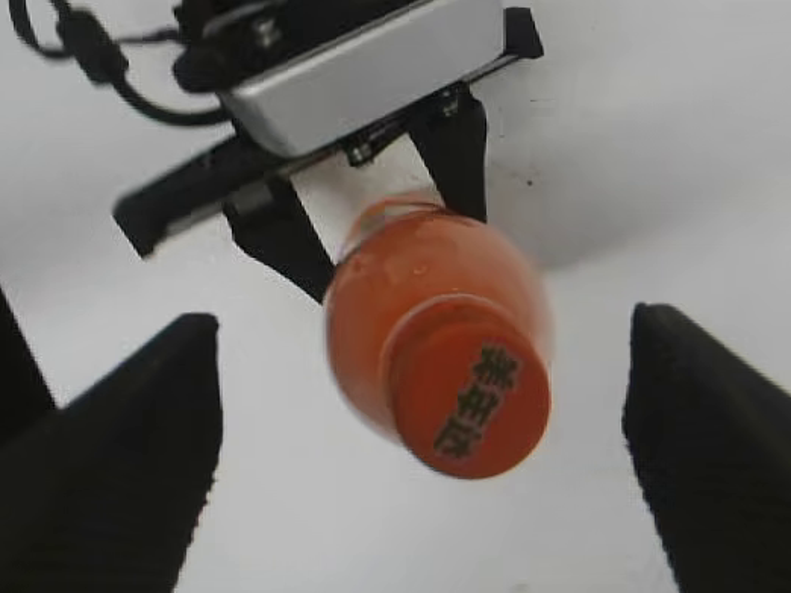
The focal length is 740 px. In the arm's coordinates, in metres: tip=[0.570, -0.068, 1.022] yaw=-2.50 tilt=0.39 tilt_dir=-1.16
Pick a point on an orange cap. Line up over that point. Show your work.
Orange cap: pixel (468, 379)
Spot straight below the gripper: (421, 349)
Gap right in the image ≈ 0.009 m
Gap up in the image ≈ -0.005 m
Image right, in the arm's axes = (cos(yaw), sin(yaw)) = (cos(-2.50), sin(-2.50)) = (-0.801, -0.598)
Image up, in the arm's axes = (-sin(yaw), cos(yaw)) = (0.598, -0.801)
Move = gap right × image right + gap up × image up = 0.009 × (-0.801, -0.598) + (-0.005) × (0.598, -0.801) = (-0.010, -0.001) m
Goal = tip + move = (0.570, -0.068) + (-0.010, -0.001) = (0.560, -0.069) m
Length of the move = √((-0.010)² + (-0.001)²) = 0.010 m
Lined up before moving (within 0.02 m)? 0.010 < 0.02, so yes
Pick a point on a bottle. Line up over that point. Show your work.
Bottle: pixel (438, 319)
Spot straight below the gripper: (421, 349)
Gap right in the image ≈ 0.004 m
Gap up in the image ≈ 0.005 m
Image right, in the arm's axes = (cos(yaw), sin(yaw)) = (cos(-2.50), sin(-2.50)) = (-0.801, -0.598)
Image up, in the arm's axes = (-sin(yaw), cos(yaw)) = (0.598, -0.801)
Move = gap right × image right + gap up × image up = 0.004 × (-0.801, -0.598) + 0.005 × (0.598, -0.801) = (0.000, -0.006) m
Goal = tip + move = (0.570, -0.068) + (0.000, -0.006) = (0.570, -0.074) m
Length of the move = √(0.000² + (-0.006)²) = 0.006 m
Lined up before moving (within 0.02 m)? 0.006 < 0.02, so yes
